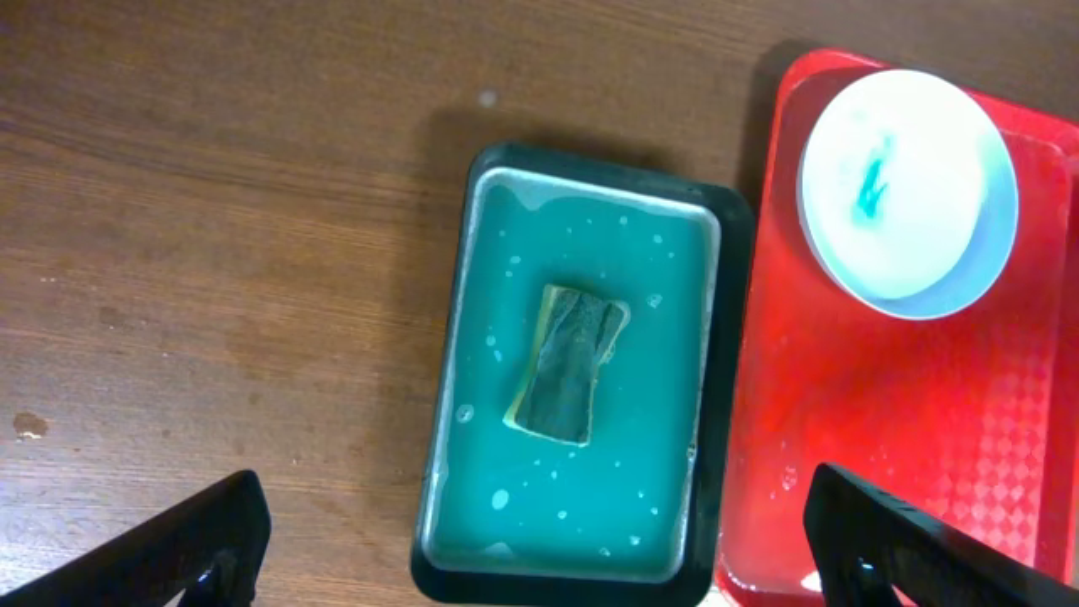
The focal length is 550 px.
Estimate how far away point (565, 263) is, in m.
0.36
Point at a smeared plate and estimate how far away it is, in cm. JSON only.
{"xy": [909, 189], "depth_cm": 42.7}
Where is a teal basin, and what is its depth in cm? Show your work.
Position in the image: (729, 339)
Edge pixels: (443, 368), (730, 410)
Span in the image = √((730 - 443)² + (410 - 368)²) = 290 px
Actual span ≈ 19.2 cm
Depth = focal length × actual span / span in the image = 550 × 19.2 / 290 = 36.4 cm
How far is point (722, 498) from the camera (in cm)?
37.9
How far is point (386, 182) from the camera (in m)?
0.35
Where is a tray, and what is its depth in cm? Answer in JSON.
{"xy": [877, 424], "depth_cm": 40.9}
